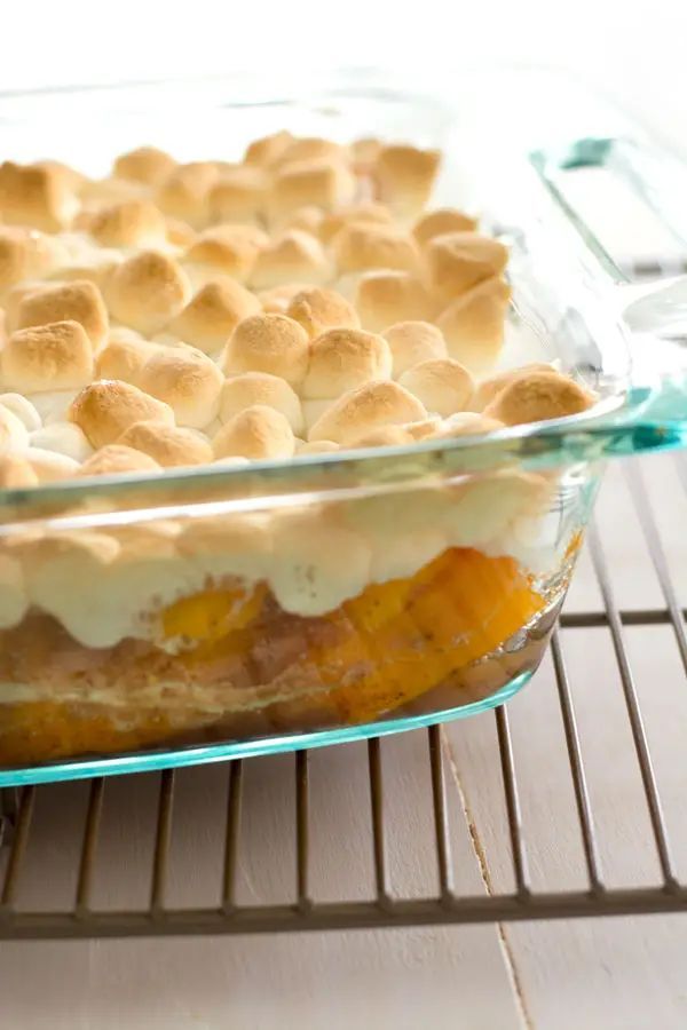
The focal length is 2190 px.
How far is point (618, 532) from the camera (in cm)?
42.6
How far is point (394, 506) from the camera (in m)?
0.30
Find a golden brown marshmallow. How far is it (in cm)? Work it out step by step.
Pixel: (366, 412)
Edges: (309, 432), (416, 397)
Apparent size = sqrt((416 - 309)**2 + (432 - 397)**2) = 113 px
Actual size ~ 1.7 cm
Depth = focal length * actual size / apparent size = 2190 * 1.7 / 113 = 32.9 cm
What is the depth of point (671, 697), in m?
0.37
